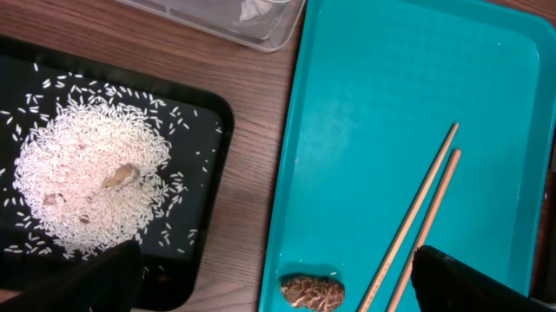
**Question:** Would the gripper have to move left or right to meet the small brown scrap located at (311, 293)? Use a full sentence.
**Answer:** To center on the small brown scrap located at (311, 293), the arm must translate right.

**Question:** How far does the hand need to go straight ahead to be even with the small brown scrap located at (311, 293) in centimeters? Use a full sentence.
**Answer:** The along-axis distance from the fingertips to the small brown scrap located at (311, 293) works out to 10.8 cm.

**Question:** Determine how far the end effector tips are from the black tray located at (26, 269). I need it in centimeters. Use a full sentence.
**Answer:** Distance from the claw tips to the black tray located at (26, 269) is estimated at 27.0 cm.

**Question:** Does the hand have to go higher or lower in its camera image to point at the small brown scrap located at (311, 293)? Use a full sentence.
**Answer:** Seen from the hand camera, aiming at the small brown scrap located at (311, 293) calls for a shift down.

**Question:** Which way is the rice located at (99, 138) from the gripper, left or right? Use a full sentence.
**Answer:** The side of the gripper that the rice located at (99, 138) is on is the left.

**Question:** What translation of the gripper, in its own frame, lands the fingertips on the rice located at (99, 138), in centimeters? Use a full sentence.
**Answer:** Shift 15.8 cm to the left, 2.2 cm down and 15.9 cm forward.

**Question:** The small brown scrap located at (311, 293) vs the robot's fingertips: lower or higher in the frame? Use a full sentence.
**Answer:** In the frame, the small brown scrap located at (311, 293) appears lower than the robot's fingertips.

